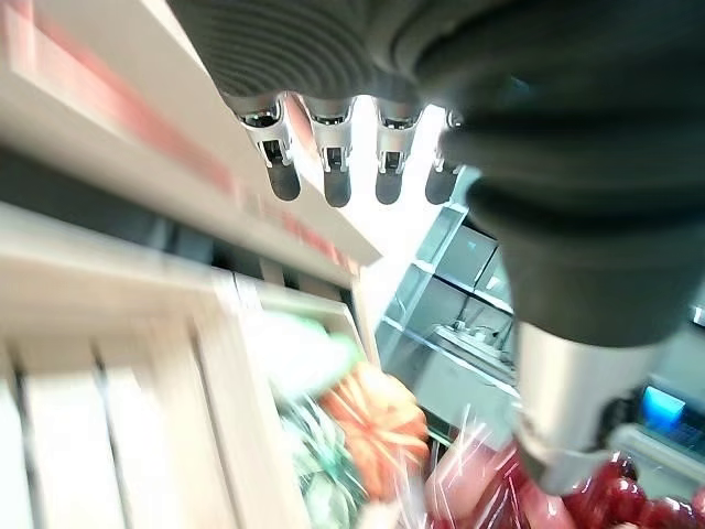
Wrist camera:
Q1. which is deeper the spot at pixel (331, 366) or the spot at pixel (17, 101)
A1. the spot at pixel (331, 366)

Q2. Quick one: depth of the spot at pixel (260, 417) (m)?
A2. 0.384 meters

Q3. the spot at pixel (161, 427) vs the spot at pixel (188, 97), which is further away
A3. the spot at pixel (161, 427)

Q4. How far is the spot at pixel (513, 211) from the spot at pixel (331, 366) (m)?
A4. 0.530 meters

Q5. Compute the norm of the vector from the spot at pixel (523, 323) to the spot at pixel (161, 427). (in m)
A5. 0.439 meters

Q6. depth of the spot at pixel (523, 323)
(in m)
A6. 0.081 meters

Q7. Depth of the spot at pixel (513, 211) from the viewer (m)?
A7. 0.064 meters

